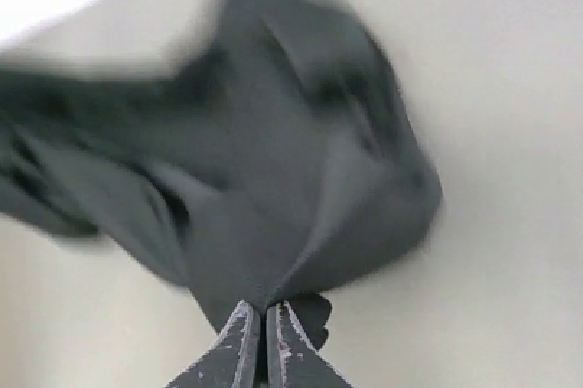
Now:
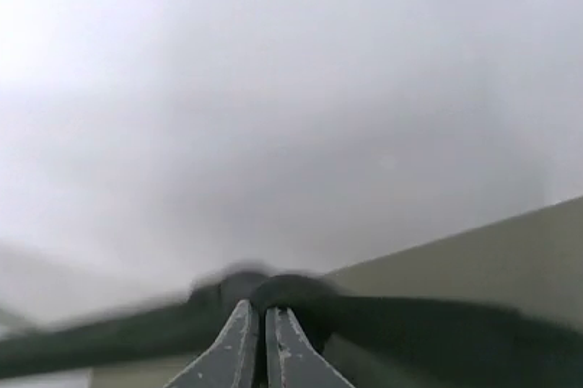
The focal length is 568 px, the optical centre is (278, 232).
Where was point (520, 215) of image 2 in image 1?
out of view
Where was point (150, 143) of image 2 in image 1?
out of view
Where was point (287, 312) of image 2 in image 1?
on the gripper
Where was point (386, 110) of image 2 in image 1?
out of view
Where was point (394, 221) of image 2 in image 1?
out of view
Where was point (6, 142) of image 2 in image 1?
out of view
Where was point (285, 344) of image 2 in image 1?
on the gripper
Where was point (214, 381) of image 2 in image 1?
on the gripper
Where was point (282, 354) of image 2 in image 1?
on the gripper
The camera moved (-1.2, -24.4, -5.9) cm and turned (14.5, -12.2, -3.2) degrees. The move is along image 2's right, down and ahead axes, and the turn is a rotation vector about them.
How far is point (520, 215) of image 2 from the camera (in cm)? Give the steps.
Match in image 1: out of view, so can't triangulate
Estimated depth ~ 68.6 cm
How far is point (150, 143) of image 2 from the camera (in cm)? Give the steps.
Match in image 1: out of view, so can't triangulate
Estimated depth ~ 62.2 cm
